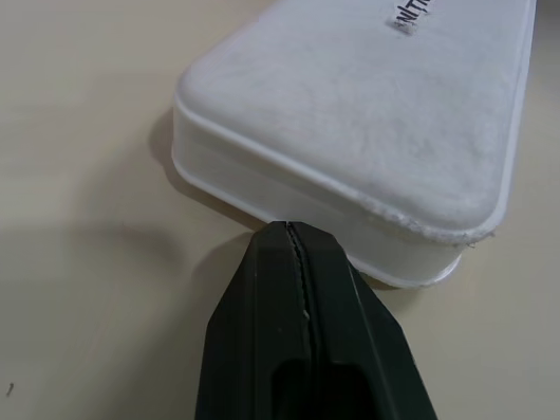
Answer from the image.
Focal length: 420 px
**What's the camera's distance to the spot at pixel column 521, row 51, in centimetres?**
I'd estimate 14.1 cm.

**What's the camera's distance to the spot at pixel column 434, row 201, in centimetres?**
I'd estimate 8.5 cm.

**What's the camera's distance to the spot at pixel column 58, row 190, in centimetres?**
I'd estimate 11.0 cm.

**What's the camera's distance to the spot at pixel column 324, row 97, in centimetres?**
I'd estimate 10.0 cm.

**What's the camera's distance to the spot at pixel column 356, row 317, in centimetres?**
I'd estimate 6.3 cm.

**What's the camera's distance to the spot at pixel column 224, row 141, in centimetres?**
I'd estimate 9.3 cm.

